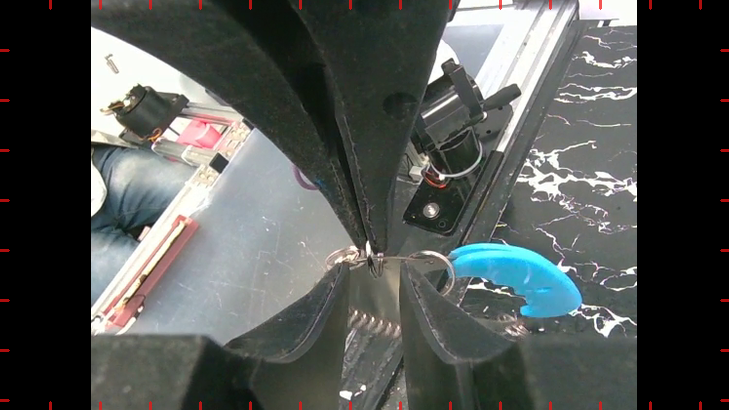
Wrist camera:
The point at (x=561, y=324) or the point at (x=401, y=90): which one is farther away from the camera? The point at (x=561, y=324).
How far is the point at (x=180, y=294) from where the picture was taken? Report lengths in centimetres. Approximately 60.5 cm.
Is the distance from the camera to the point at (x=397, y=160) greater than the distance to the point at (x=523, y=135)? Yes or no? No.
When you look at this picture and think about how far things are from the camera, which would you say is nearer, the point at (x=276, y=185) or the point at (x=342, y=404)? The point at (x=342, y=404).
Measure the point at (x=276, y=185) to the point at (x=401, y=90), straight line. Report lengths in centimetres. Approximately 58.1 cm.
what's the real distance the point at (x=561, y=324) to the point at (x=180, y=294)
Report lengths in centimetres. Approximately 54.2 cm.
